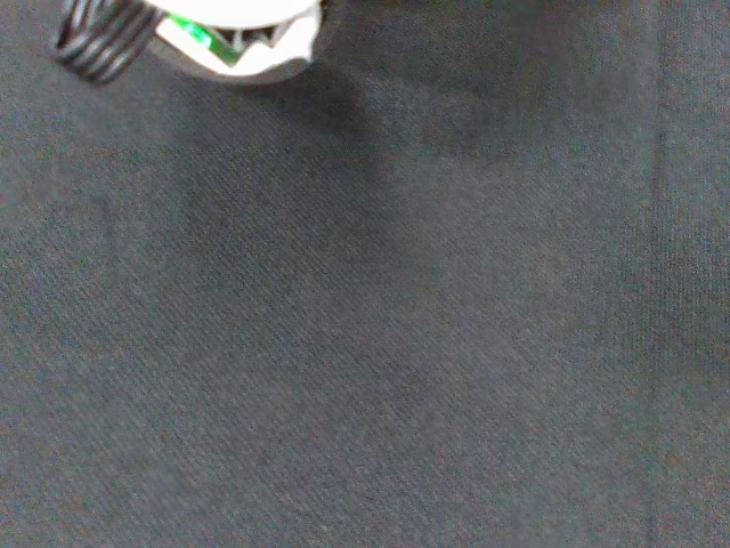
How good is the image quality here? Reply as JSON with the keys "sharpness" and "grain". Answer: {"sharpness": "soft", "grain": "noticeable"}
i need the depth for the cloth at pixel (400, 341)
I need it in centimetres. No need to be exact. Don't use digits. Answer: Eleven centimetres
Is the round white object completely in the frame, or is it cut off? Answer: It is cut off by the top edge of the photo.
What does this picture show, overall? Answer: It shows a mostly bare dark grey fabric-like surface, with part of a rounded white object with a green patch and some black ribbed or looped material at the top left.
Looking at this photo, what's the depth of the point at (329, 262) (centimetres)? No need to be exact. Don't use digits. Answer: Eleven centimetres
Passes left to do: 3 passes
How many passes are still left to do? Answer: There are 3 passes left to do.
